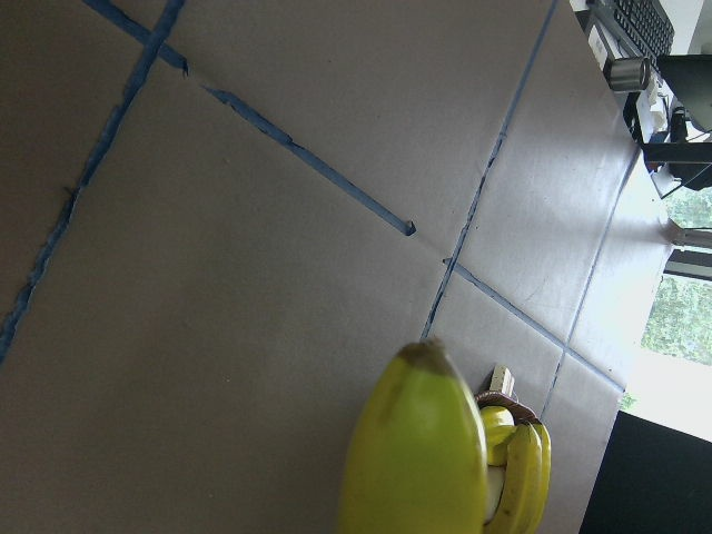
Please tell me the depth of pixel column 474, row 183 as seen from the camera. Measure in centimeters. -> ~61.3 centimeters.
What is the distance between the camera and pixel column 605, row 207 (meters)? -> ~0.910 meters.
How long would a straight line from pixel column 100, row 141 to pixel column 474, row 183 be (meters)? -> ~0.418 meters.
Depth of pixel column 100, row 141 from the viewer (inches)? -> ~12.7 inches.
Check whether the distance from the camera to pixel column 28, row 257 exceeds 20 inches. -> No.
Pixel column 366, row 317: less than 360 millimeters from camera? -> No.
